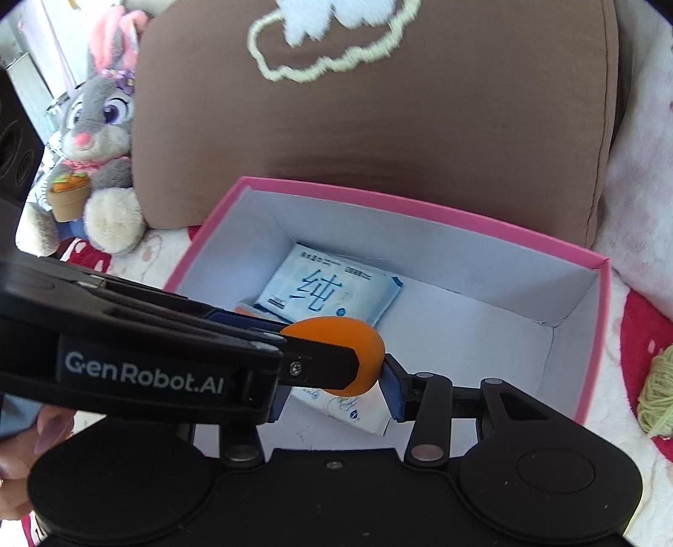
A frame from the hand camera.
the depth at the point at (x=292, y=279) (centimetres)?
30.2 cm
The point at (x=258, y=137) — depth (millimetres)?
252 mm
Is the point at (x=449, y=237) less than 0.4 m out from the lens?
Yes
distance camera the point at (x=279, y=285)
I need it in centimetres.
30.3 cm
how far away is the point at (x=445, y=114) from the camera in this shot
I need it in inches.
6.3 in
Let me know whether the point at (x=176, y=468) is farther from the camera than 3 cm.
Yes
